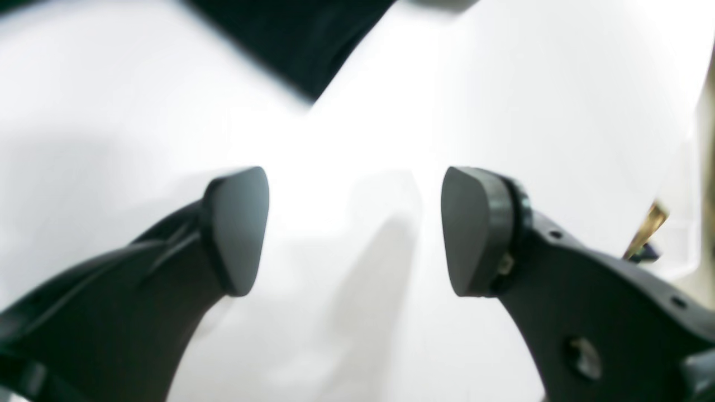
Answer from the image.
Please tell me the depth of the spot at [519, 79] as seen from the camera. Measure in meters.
0.147
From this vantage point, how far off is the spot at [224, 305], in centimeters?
12.3
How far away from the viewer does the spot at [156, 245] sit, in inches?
2.6
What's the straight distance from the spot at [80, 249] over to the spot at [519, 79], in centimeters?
20.0
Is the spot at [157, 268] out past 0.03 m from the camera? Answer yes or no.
Yes
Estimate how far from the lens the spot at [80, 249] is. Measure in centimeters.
11.1
